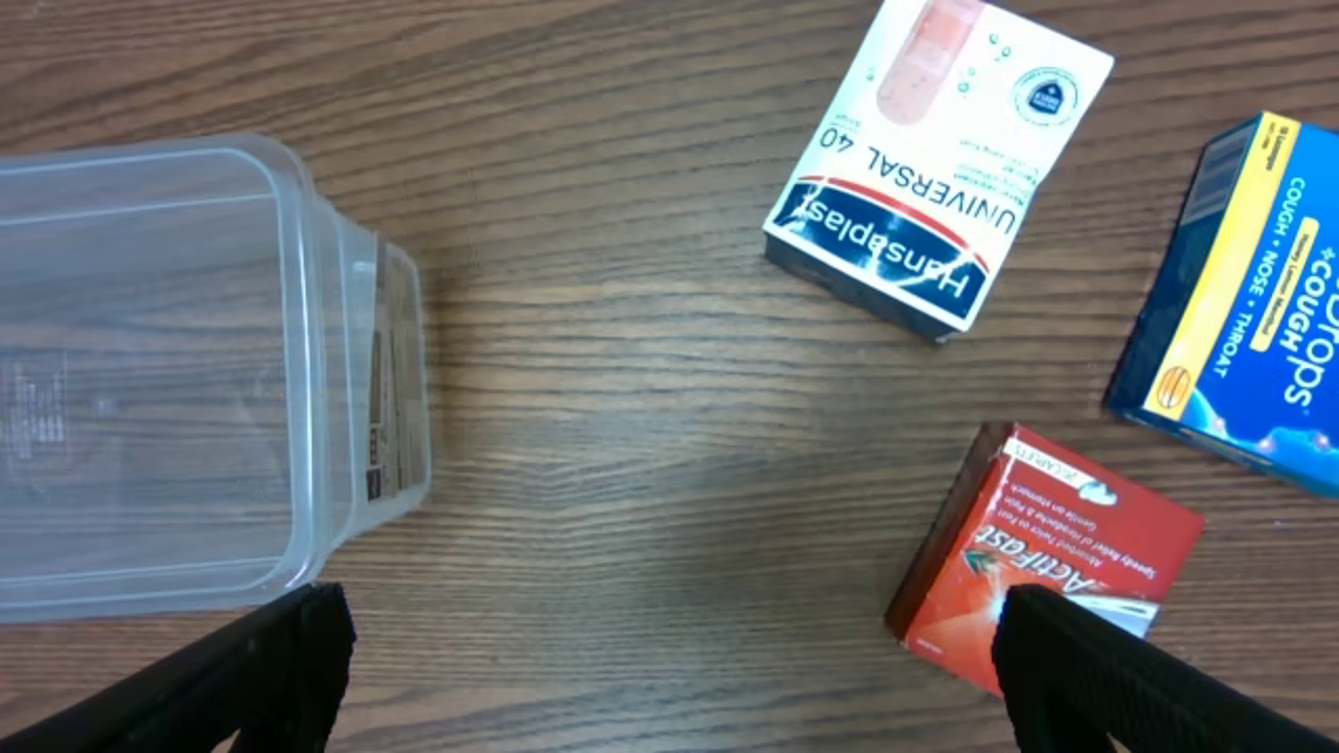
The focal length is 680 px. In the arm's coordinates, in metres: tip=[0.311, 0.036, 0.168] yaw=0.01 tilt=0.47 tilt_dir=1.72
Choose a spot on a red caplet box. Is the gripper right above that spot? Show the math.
Red caplet box: pixel (1049, 521)
Going straight down, the gripper lands at: (697, 476)
Offset right in the image ≈ 0.120 m
Offset up in the image ≈ -0.010 m
Image right, in the arm's axes = (cos(yaw), sin(yaw)) = (cos(0.01), sin(0.01)) = (1.000, 0.010)
Image up, in the arm's axes = (-sin(yaw), cos(yaw)) = (-0.010, 1.000)
Move = offset right * image right + offset up * image up = 0.120 * (1.000, 0.010) + (-0.010) * (-0.010, 1.000) = (0.120, -0.009) m
New position = tip + move = (0.311, 0.036) + (0.120, -0.009) = (0.431, 0.027) m
Distance to move = sqrt(0.120^2 + (-0.009)^2) = 0.120 m
Lined up (within 0.02 m)? 0.120 >= 0.02, so no
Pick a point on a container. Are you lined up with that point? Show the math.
Container: pixel (216, 446)
Going straight down, the gripper lands at: (697, 476)
Offset right in the image ≈ -0.210 m
Offset up in the image ≈ 0.009 m
Image right, in the arm's axes = (cos(yaw), sin(yaw)) = (cos(0.01), sin(0.01)) = (1.000, 0.010)
Image up, in the arm's axes = (-sin(yaw), cos(yaw)) = (-0.010, 1.000)
Move = offset right * image right + offset up * image up = -0.210 * (1.000, 0.010) + 0.009 * (-0.010, 1.000) = (-0.210, 0.007) m
New position = tip + move = (0.311, 0.036) + (-0.210, 0.007) = (0.101, 0.043) m
Distance to move = sqrt((-0.210)^2 + 0.007^2) = 0.210 m
Lined up (within 0.02 m)? 0.210 >= 0.02, so no
